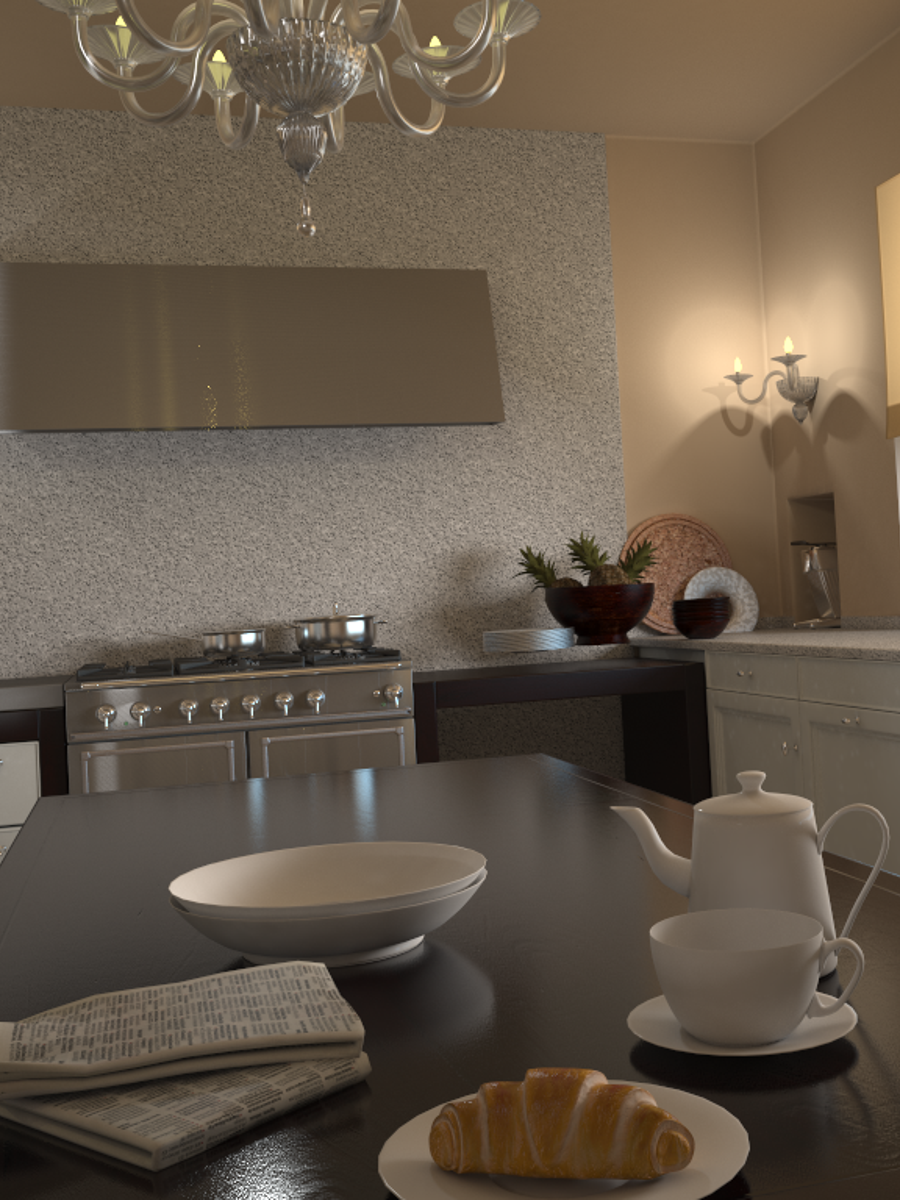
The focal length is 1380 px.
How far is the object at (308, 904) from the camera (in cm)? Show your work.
Opposite edges: (172, 906), (487, 876)
Actual span: about 28.5 cm
Span in pixels = sqrt((487 - 172)^2 + (906 - 876)^2) = 316 px
Distance = focal length * actual span / span in pixels = 1380 * 28.5 / 316 = 124.5 cm
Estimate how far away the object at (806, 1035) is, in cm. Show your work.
Opposite edges: (627, 1017), (854, 1027)
Actual span: about 15.4 cm
Span in pixels = sqrt((854 - 627)^2 + (1027 - 1017)^2) = 227 px
Distance = focal length * actual span / span in pixels = 1380 * 15.4 / 227 = 93.6 cm
